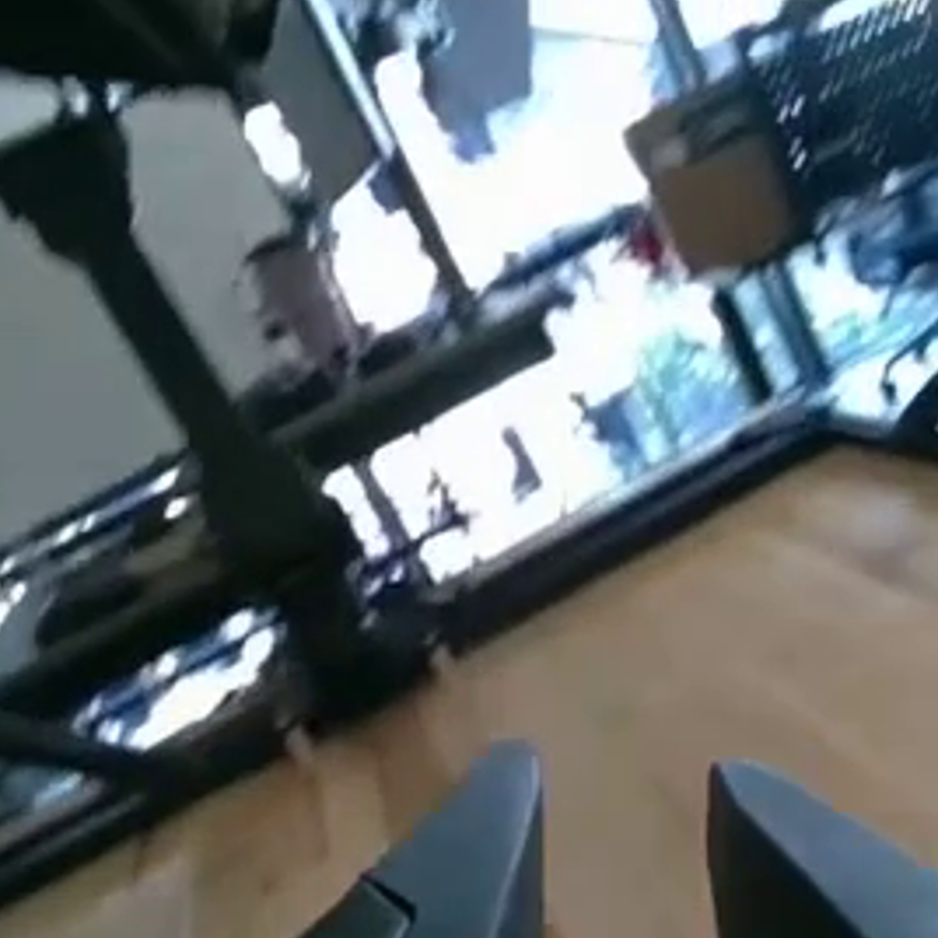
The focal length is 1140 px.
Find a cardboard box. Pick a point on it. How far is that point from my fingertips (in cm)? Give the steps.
Where the fingertips would meet: pixel (658, 796), depth ~ 10.9 cm
Cardboard box: pixel (708, 148), depth ~ 238.1 cm
Ahead = object depth - fingertip depth = 238.1 - 10.9 = 227.2 cm
Right of the fingertips ~ 32.7 cm
Down from the fingertips ~ -97.1 cm
Total distance = sqrt(ahead**2 + right**2 + down**2) = sqrt(227.2**2 + 32.7**2 + (-97.1)**2) = 249.2 cm
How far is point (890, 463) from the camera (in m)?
0.716
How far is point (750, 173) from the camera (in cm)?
238.3
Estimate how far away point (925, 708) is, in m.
0.453
